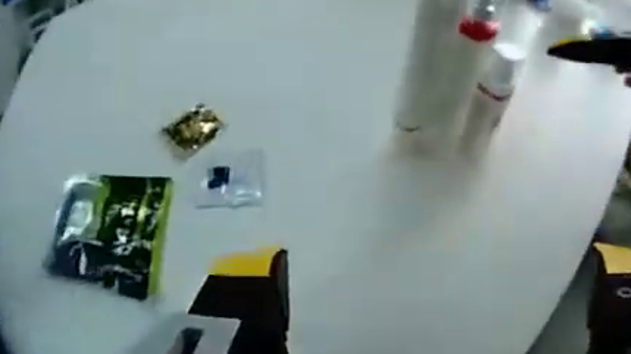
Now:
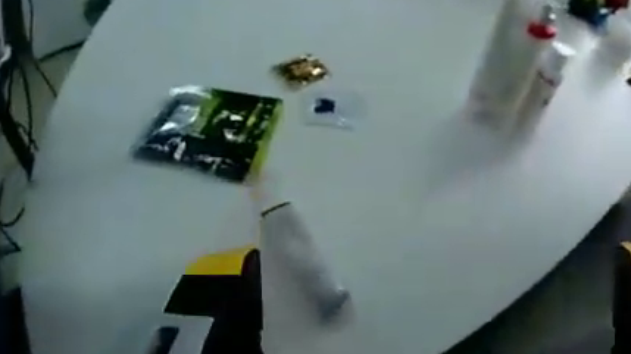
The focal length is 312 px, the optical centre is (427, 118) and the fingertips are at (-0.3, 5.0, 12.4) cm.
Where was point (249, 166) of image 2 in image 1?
[148, 279]
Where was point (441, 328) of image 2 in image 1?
out of view
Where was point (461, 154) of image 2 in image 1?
[394, 214]
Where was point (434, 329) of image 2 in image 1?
out of view
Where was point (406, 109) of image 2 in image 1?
[317, 161]
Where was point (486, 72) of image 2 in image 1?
[412, 92]
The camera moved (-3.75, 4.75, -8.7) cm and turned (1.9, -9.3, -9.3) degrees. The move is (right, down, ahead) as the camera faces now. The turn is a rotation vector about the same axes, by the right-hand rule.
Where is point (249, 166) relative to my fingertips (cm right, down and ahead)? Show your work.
Same point in image 1: (148, 279)
Lens distortion: too large to triangulate
Depth by eye ≈ 25.3 cm
Right of the camera ≈ -16.6 cm
Down from the camera ≈ 4.5 cm
Offset = (right, down, depth) - fingertips = (-16.6, 4.5, 25.3) - (-0.3, 5.0, 12.4) = (-16.3, -0.5, 12.9) cm
Between the fingers? no
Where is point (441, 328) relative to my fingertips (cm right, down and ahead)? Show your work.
Same point in image 1: out of view, so can't triangulate
Depth by eye ≈ 19.3 cm
Right of the camera ≈ 1.1 cm
Down from the camera ≈ 15.6 cm
Offset = (right, down, depth) - fingertips = (1.1, 15.6, 19.3) - (-0.3, 5.0, 12.4) = (1.4, 10.6, 6.9) cm
Between the fingers? no
